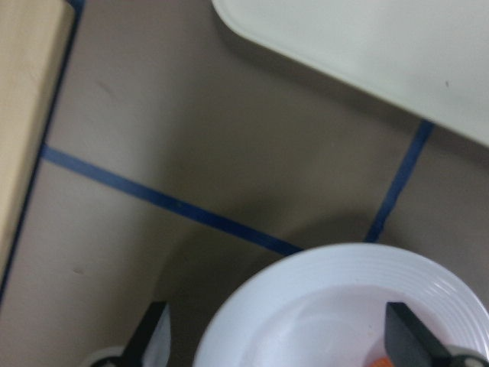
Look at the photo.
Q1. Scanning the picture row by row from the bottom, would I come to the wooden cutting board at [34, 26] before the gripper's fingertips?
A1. no

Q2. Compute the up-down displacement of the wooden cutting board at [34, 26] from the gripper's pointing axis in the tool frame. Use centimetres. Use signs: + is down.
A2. -15.9

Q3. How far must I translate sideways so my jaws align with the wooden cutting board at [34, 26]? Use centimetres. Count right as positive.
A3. -16.4

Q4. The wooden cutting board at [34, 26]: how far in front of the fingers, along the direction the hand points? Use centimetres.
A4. 10.7

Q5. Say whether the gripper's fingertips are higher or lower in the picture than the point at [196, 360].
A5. higher

